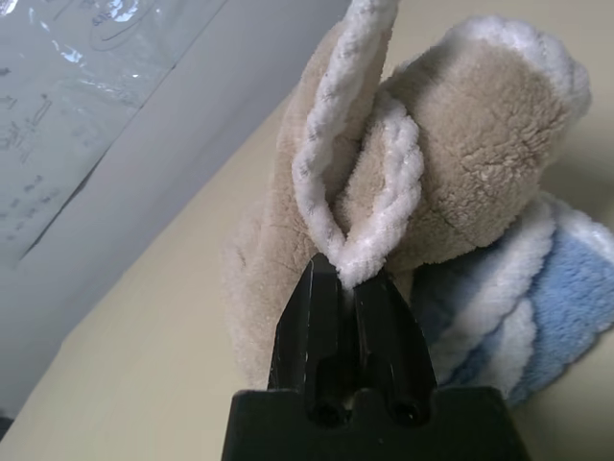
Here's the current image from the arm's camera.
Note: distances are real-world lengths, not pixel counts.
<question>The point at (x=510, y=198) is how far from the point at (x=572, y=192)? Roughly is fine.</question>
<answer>Approximately 0.10 m</answer>
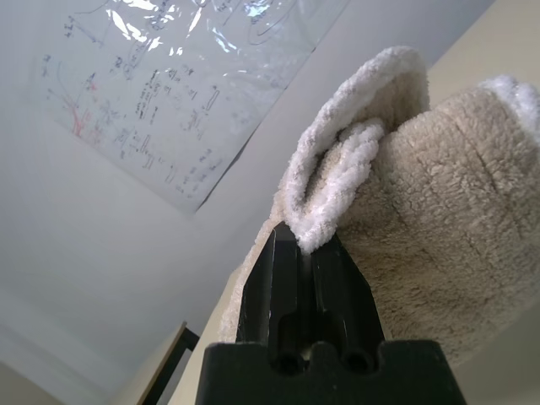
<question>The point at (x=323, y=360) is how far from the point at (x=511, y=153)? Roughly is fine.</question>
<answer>Approximately 0.09 m</answer>
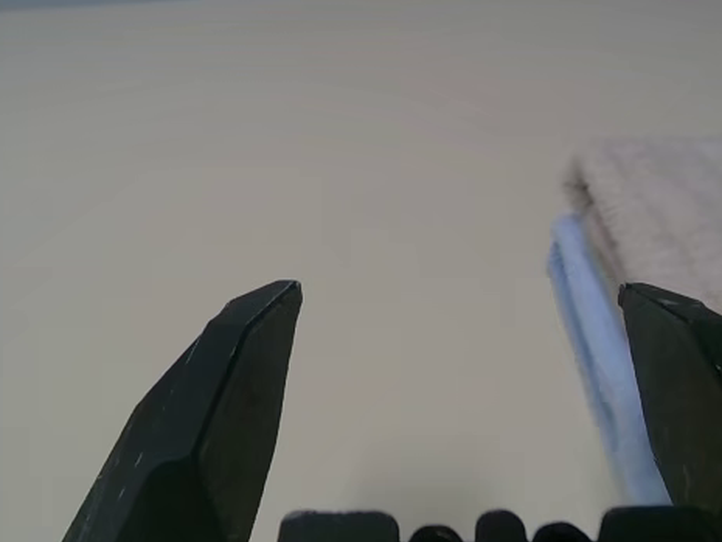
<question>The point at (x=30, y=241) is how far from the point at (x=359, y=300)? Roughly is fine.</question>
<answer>Approximately 0.22 m</answer>
